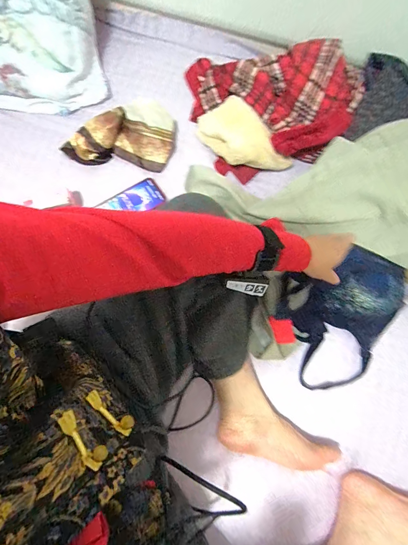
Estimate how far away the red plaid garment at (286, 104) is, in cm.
64.3
